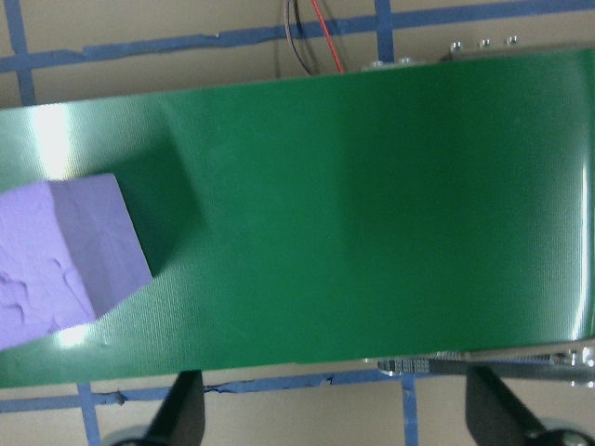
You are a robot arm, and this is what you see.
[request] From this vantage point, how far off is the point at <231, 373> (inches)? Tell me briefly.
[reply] The point at <231, 373> has a depth from the camera of 12.4 in.
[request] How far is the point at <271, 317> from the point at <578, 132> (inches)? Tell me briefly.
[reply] The point at <271, 317> and the point at <578, 132> are 7.3 in apart.
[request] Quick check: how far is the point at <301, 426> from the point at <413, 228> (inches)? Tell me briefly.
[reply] As the crow flies, the point at <301, 426> to the point at <413, 228> is 7.4 in.
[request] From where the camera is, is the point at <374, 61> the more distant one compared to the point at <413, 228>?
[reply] Yes.
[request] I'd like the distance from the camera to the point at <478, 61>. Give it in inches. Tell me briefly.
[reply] The distance from the camera to the point at <478, 61> is 8.4 in.
